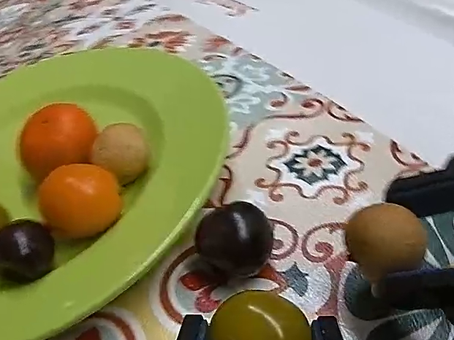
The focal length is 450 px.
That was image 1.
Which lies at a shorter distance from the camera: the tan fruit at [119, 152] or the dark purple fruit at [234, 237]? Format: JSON {"answer": "dark purple fruit"}
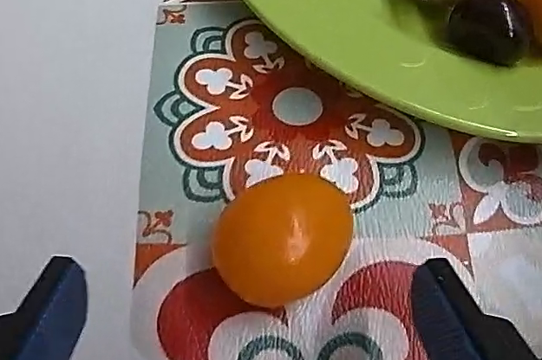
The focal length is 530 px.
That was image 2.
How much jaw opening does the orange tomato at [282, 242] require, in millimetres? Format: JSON {"answer_mm": 38}
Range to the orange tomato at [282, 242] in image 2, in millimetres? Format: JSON {"answer_mm": 127}
